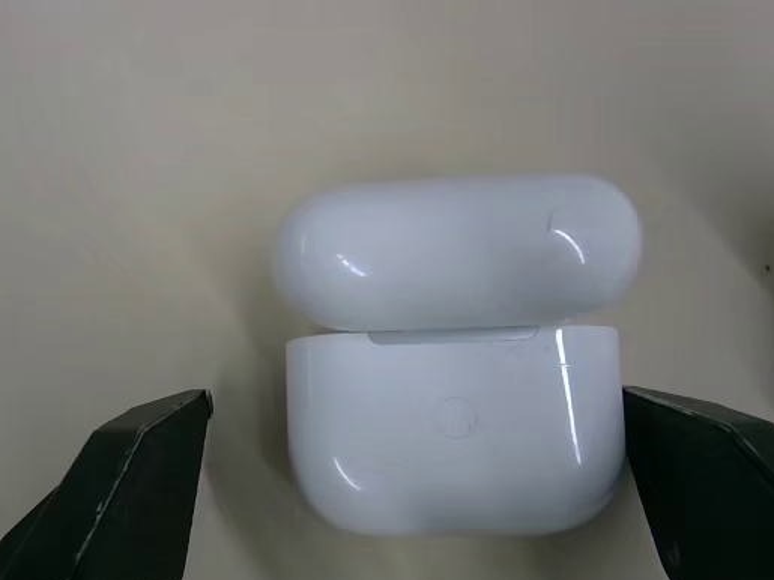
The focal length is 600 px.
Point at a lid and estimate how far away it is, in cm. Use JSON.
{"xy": [523, 248], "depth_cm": 8.0}
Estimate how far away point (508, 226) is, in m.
0.08
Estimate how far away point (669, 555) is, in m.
0.08
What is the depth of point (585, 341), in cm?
8.7
